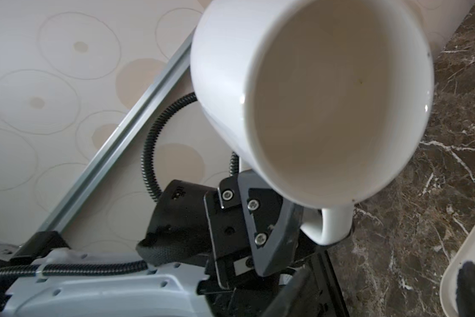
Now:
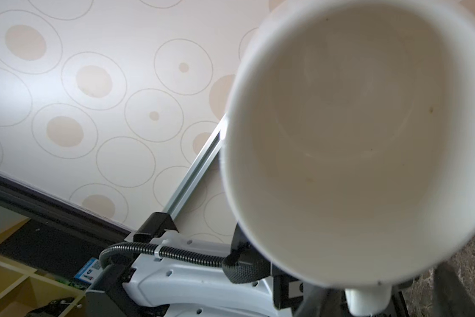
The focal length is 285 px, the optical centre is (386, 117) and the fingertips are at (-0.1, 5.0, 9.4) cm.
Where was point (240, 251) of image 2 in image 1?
[159, 235]
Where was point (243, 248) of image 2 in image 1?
[162, 232]
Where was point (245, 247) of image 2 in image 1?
[165, 230]
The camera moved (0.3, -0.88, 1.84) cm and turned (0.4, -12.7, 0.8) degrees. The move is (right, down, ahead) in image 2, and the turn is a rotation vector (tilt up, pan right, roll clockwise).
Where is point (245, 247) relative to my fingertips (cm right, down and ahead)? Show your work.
Match in image 1: (165, 230)
Lens distortion: small, but non-square pixels can throw off triangulation
Depth ≈ 24.8 cm
Right of the camera ≈ -12.4 cm
Down from the camera ≈ 10.6 cm
Offset = (right, down, depth) − fingertips = (-12.4, 10.6, 24.8) − (-0.1, 5.0, 9.4) = (-12.3, 5.6, 15.4) cm
If I closed now, would that point be between the fingertips? no
